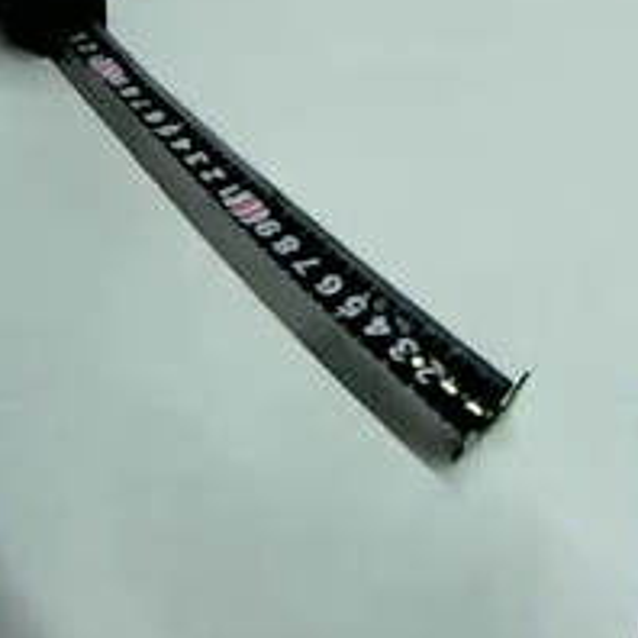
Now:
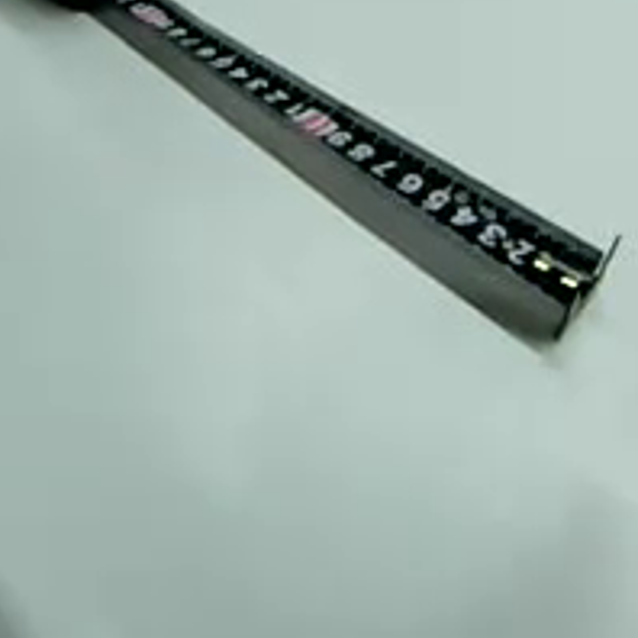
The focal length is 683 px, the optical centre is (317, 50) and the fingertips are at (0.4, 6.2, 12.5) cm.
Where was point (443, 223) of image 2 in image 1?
[354, 334]
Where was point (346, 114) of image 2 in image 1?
[279, 201]
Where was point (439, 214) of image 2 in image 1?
[353, 322]
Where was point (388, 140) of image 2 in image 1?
[315, 234]
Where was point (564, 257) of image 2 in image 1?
[472, 381]
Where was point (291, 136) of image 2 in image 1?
[221, 220]
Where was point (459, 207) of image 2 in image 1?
[374, 316]
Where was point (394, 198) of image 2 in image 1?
[309, 300]
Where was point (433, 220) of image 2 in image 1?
[344, 329]
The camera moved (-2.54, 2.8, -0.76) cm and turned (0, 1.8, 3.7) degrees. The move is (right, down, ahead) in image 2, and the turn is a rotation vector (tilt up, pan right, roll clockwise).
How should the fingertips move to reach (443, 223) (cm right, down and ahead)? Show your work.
In image 1: (354, 334)
Lens distortion: too large to triangulate
Estimated depth ≈ 18.5 cm
Right of the camera ≈ 3.5 cm
Down from the camera ≈ 4.9 cm
Offset = (right, down, depth) − fingertips = (3.5, 4.9, 18.5) − (0.4, 6.2, 12.5) = (3.1, -1.3, 6.0) cm
Would closing now pinch that exact spot? no
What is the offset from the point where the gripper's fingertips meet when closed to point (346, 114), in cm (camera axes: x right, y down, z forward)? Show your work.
In image 1: (279, 201)
Lens distortion: small
With the camera's turn undone = (279, 201) rotated by (0, -1.8, -3.7) degrees = (267, 204)
Shift in y = 204 − 114 = 90 px
Pixels from centre = 204 − 50 = 154 px
Depth = (focal length × move down − pixels from centre × move ahead) ÷ shift = (683 × 2.8 − 154 × (-0.76)) ÷ 90 = (1912.4 − (-117.04)) ÷ 90 = 2029.44 ÷ 90 = 22.5 cm
Right of the camera = (x − centre x) × depth ÷ focal length = (346 − 317) × 22.5 ÷ 683 = 1.0 cm
Down from the camera = (y − centre y) × depth ÷ focal length = (114 − 50) × 22.5 ÷ 683 = 2.1 cm
Offset = (right, down, depth) − fingertips = (1.0, 2.1, 22.5) − (0.4, 6.2, 12.5) = (0.6, -4.1, 10.0) cm
Would closing now pinch that exact spot? no
